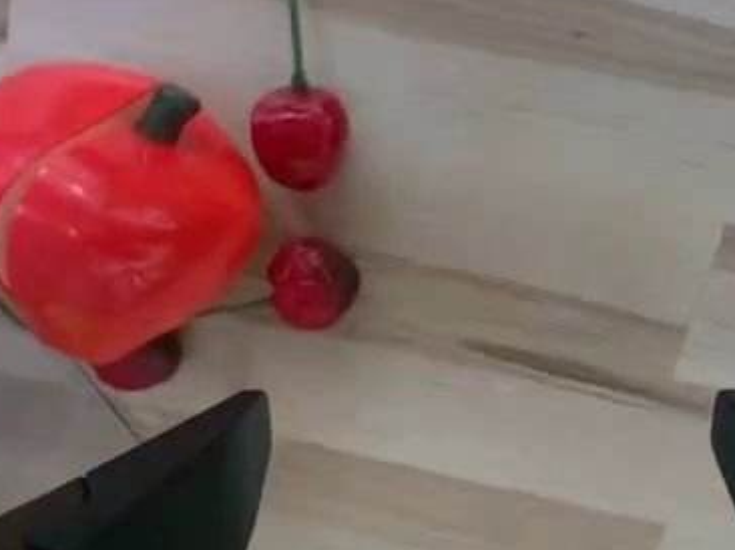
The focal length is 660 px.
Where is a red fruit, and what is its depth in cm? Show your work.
Pixel: (316, 278)
Edges: (278, 251), (342, 315)
Size in pixels = √((342 - 278)² + (315 - 251)²) = 91 px
Actual size ≈ 2.1 cm
Distance = focal length × actual size / size in pixels = 660 × 2.1 / 91 = 15.2 cm
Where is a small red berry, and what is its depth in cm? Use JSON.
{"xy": [145, 368], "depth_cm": 16.6}
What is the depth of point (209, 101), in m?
0.162
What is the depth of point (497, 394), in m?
0.181
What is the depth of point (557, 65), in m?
0.158
